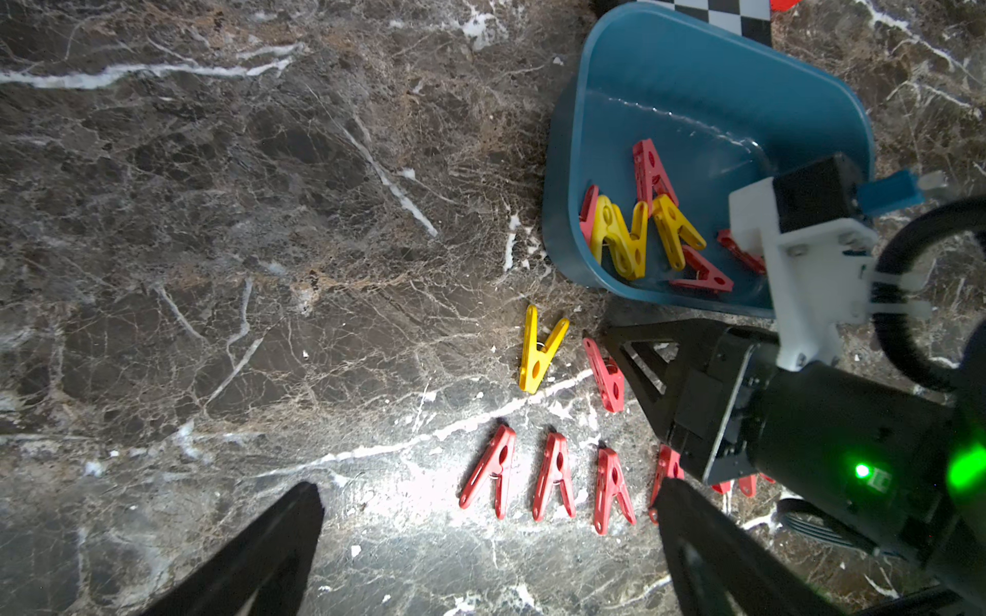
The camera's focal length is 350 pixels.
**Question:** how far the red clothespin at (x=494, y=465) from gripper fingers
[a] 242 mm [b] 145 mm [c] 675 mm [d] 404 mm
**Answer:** b

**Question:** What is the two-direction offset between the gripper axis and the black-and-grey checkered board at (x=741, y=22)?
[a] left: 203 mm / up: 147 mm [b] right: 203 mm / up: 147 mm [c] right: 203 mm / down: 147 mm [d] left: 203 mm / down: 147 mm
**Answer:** b

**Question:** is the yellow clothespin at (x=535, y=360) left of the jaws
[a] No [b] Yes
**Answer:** a

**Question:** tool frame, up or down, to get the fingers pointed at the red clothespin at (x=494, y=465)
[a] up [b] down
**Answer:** b

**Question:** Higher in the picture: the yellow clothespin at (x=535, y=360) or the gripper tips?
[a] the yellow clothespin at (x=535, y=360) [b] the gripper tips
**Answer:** a

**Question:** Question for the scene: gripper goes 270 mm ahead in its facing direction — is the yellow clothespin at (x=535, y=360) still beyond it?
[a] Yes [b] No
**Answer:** b

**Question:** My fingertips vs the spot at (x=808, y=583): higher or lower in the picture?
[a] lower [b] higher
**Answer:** b

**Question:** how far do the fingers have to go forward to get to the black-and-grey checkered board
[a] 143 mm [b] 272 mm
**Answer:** b

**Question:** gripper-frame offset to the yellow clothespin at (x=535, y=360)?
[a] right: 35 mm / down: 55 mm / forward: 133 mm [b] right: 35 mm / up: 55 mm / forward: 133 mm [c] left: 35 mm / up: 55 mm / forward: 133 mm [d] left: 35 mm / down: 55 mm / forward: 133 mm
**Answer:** a

